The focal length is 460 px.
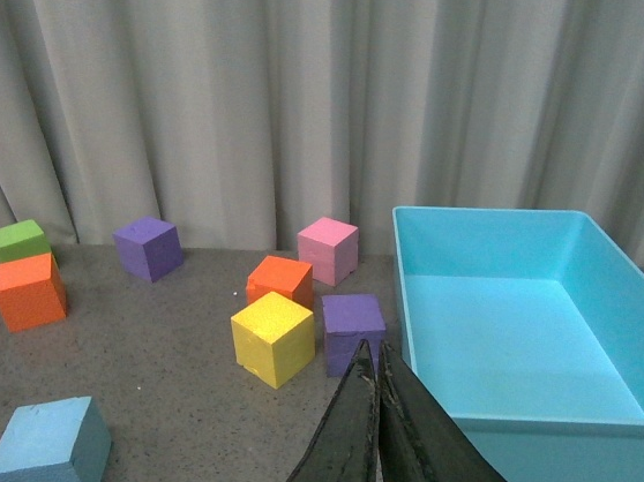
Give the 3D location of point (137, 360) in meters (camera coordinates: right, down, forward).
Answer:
(-0.198, 0.129, 0.491)

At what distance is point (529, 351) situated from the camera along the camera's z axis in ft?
1.623

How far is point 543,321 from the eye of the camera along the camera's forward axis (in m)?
0.539

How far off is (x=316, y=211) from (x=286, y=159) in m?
0.087

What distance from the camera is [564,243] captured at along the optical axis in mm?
588

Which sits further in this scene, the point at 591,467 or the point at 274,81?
the point at 274,81

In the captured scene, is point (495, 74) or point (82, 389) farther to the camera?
point (495, 74)

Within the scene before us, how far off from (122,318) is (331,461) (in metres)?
0.550

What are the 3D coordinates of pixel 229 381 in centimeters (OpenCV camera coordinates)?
(-9.4, 14.2, 46.3)

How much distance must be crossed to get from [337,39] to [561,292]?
0.425 meters

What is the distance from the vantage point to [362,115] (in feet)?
2.093

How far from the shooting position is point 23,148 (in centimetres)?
63.1

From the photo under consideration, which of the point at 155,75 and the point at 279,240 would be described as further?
the point at 279,240

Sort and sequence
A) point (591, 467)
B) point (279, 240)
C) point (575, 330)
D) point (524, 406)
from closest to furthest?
1. point (591, 467)
2. point (524, 406)
3. point (575, 330)
4. point (279, 240)

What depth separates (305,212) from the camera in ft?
2.283

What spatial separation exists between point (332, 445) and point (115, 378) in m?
0.467

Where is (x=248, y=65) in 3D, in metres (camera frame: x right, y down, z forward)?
(-0.092, -0.221, 0.580)

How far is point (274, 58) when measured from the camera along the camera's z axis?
601 millimetres

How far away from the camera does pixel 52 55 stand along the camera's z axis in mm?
555

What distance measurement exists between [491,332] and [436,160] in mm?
256

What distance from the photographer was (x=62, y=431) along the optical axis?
1.125ft

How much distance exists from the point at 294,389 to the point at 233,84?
1.242 feet

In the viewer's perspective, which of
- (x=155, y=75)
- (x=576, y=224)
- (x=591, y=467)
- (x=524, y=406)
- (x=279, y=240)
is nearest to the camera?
(x=591, y=467)
